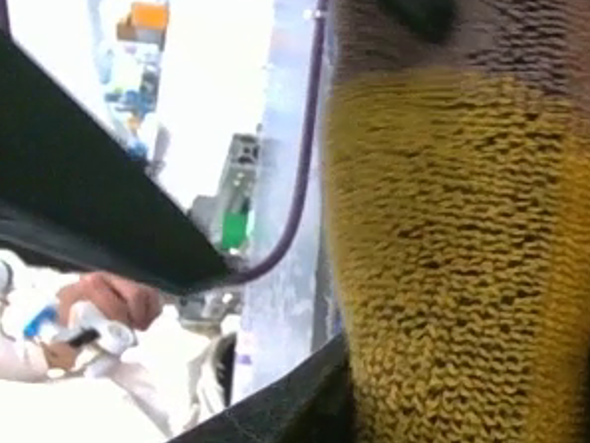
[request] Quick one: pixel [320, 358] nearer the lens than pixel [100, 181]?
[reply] yes
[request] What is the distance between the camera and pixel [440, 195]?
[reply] 4.4 in
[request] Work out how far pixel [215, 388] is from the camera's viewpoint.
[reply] 45.4 in
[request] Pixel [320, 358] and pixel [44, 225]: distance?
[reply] 1.7 in
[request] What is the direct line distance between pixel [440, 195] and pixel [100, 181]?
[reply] 2.2 in
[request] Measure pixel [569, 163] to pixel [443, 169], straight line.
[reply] 0.6 in
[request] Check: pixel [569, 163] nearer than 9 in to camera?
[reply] yes
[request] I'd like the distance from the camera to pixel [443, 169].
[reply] 4.4 in
